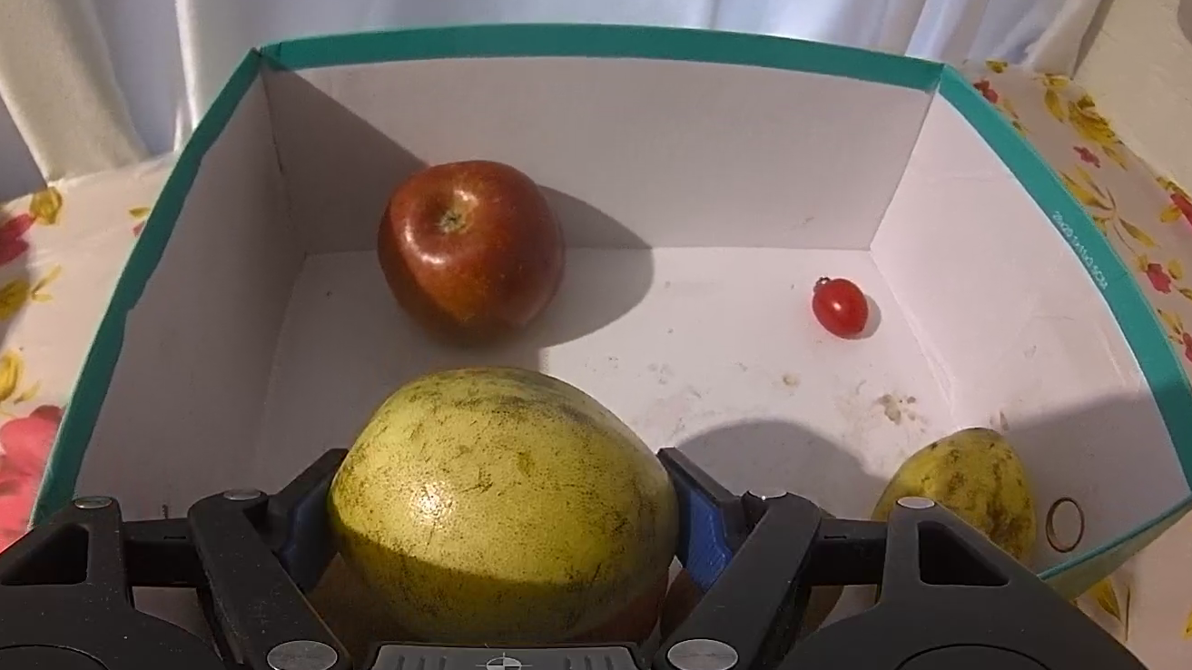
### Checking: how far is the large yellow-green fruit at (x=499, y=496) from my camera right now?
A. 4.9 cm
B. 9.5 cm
B

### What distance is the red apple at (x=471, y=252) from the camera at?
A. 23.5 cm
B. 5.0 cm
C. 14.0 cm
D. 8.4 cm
A

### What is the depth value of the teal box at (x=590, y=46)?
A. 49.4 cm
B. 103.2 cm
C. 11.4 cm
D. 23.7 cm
D

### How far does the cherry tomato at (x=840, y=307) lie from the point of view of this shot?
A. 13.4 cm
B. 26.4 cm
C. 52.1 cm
B

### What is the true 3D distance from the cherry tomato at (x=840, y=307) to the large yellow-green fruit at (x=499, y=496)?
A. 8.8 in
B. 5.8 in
A

